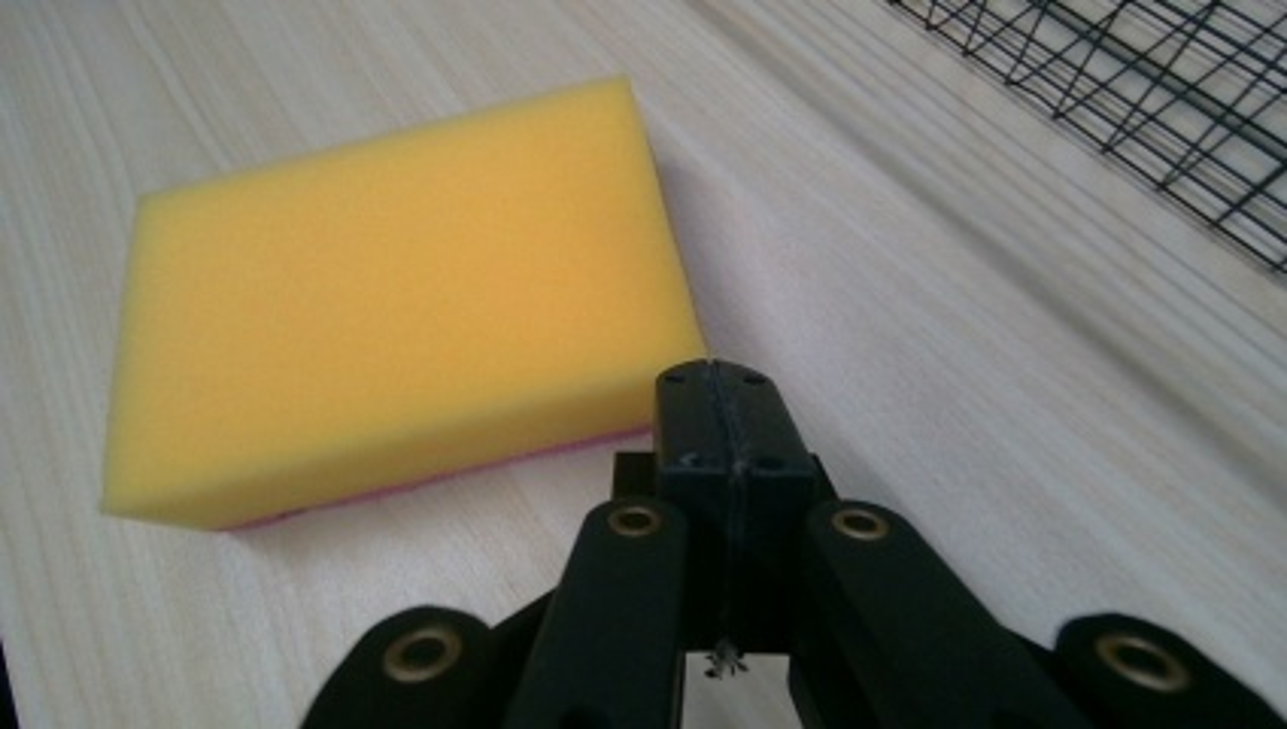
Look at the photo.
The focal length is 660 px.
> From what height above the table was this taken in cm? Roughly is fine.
It's 13 cm up.
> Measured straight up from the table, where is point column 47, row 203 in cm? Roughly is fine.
It's 0 cm up.
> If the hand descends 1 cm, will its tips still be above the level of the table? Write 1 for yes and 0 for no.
1
